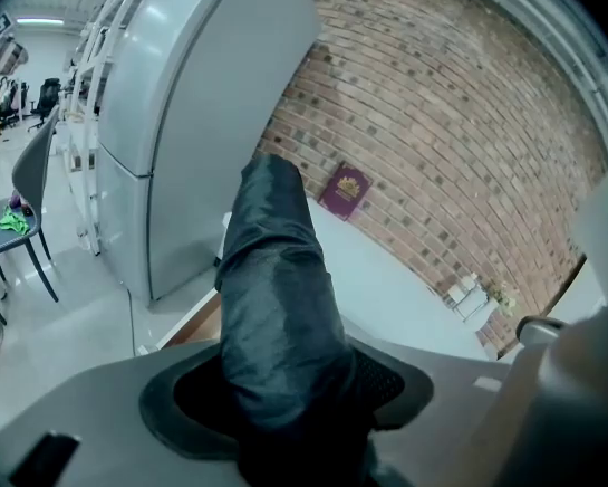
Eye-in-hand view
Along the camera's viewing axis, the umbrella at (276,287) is 8.0 centimetres out.
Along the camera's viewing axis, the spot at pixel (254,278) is 8.4 centimetres out.
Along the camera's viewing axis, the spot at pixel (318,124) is 70.1 centimetres out.
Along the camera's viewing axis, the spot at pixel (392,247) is 78.5 centimetres out.
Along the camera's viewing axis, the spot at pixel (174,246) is 62.4 centimetres out.
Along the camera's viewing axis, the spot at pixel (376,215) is 76.2 centimetres out.
